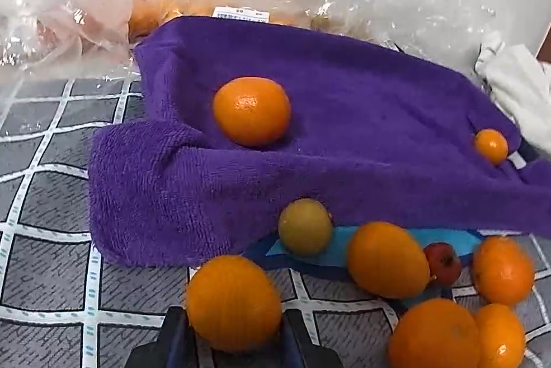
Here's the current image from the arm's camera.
Would nudging the yellowish fruit at (x=305, y=222) leftward in the camera's view give it more room from the orange at (x=432, y=349)?
yes
To push the yellowish fruit at (x=305, y=222) away from the orange at (x=432, y=349), should I put my hand on the left or right side of the yellowish fruit at (x=305, y=222), as seen from the camera?
right
If the photo were read like a map with north at the top, which of the orange at (x=432, y=349) or the yellowish fruit at (x=305, y=222) would be further north?
the yellowish fruit
